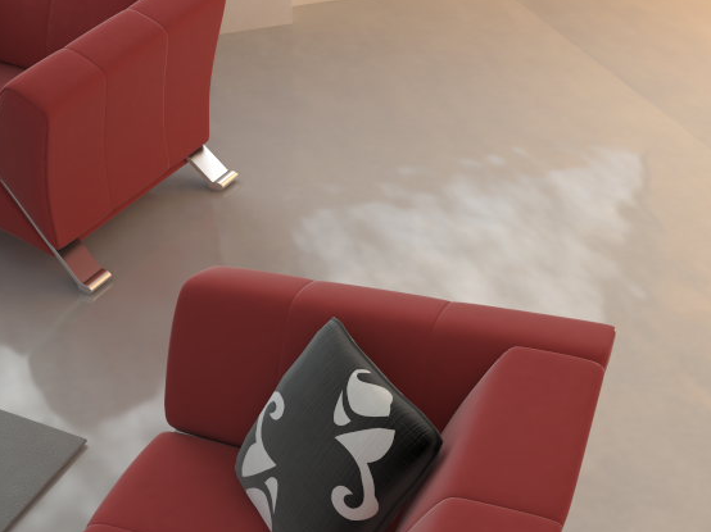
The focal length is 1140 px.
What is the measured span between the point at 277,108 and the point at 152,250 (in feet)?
3.55

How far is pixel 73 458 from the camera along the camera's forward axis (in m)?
2.97

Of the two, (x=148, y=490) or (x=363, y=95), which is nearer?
(x=148, y=490)

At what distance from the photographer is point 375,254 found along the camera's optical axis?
374 cm

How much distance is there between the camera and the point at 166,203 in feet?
13.1

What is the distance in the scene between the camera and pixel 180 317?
2.45m

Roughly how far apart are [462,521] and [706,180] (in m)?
2.64

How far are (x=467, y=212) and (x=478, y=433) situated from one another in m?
2.01

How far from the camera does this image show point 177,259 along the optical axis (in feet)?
12.2

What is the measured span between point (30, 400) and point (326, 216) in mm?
1243

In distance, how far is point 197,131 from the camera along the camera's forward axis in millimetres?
3980

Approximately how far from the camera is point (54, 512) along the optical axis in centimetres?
282

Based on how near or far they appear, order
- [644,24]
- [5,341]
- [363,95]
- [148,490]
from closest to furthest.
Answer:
[148,490] < [5,341] < [363,95] < [644,24]

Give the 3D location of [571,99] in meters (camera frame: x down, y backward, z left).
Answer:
(-0.68, -4.66, -0.88)

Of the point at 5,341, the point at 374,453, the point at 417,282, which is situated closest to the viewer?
the point at 374,453

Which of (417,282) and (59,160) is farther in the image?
(417,282)

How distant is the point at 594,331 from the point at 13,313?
1.93 meters

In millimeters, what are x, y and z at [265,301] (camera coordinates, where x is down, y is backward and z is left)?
(75, -2389, 190)

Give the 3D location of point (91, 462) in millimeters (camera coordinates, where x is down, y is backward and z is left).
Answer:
(508, -2958, 683)

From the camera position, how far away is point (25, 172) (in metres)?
3.35

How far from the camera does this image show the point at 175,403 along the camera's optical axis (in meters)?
2.49

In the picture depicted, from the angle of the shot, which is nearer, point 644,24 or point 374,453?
point 374,453

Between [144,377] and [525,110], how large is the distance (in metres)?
2.08
